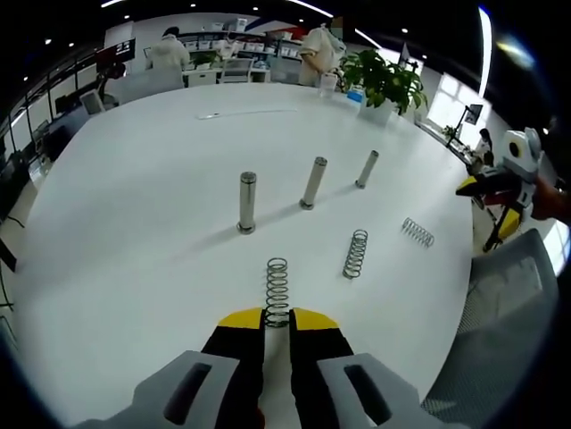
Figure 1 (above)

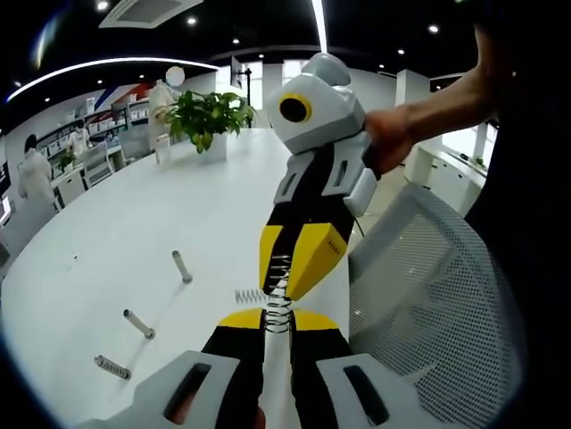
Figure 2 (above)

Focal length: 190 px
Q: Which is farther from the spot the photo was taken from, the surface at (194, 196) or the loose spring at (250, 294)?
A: The surface at (194, 196), by depth.
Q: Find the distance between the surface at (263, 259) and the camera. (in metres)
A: 0.126m from the camera.
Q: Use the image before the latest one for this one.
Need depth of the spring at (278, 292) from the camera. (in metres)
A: Estimated at 0.138m.
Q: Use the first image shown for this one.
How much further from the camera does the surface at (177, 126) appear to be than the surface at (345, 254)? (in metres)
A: Just about 0.146m.
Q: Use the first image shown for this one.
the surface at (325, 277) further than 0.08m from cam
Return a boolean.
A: True
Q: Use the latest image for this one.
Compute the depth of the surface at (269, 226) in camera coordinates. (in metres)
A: Estimated at 0.141m.
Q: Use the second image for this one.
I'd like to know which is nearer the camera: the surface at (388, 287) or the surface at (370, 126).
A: the surface at (370, 126)
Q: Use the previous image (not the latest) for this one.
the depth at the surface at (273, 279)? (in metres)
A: I'd say 0.145m.
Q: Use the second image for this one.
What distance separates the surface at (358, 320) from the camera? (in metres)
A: Roughly 0.252m.
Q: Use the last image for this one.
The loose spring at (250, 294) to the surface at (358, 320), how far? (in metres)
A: Approximately 0.174m.
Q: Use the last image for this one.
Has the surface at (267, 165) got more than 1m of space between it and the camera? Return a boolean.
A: False
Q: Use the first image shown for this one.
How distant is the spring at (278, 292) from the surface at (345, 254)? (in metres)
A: I get 0.077m.
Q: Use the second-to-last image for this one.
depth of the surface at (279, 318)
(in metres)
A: The camera is 0.123m from the surface at (279, 318).
